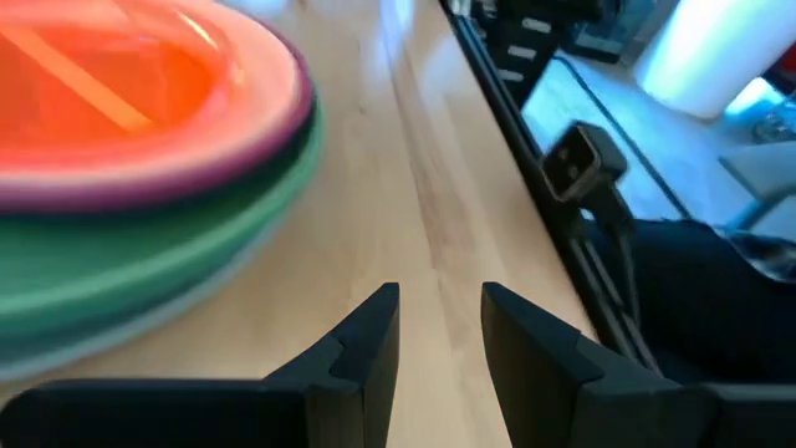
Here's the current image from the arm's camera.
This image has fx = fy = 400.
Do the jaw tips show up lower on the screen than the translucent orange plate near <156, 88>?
yes
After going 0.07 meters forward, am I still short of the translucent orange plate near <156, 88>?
yes
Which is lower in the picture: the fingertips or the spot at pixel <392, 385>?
the spot at pixel <392, 385>
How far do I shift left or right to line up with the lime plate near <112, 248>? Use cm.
11.3 centimeters to the left
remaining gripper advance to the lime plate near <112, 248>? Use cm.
roughly 3.4 centimeters
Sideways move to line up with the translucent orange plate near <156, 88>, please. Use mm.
140 millimeters to the left
